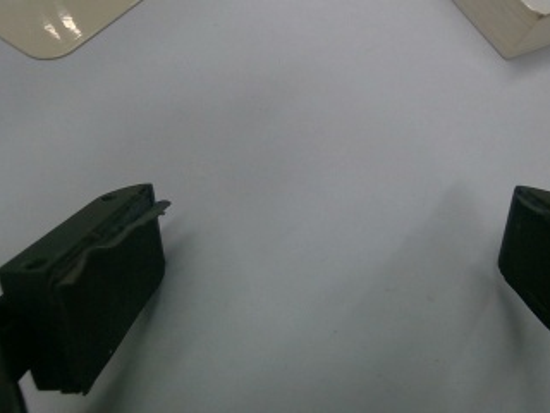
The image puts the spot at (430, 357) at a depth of 9 cm.
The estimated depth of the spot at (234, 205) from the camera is 11 cm.
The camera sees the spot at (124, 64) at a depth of 13 cm.
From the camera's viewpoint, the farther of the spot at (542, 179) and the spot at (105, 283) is the spot at (542, 179).
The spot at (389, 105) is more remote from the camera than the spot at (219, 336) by 3 cm.
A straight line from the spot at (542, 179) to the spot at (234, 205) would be 9 cm long.
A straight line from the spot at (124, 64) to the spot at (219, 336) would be 9 cm long.
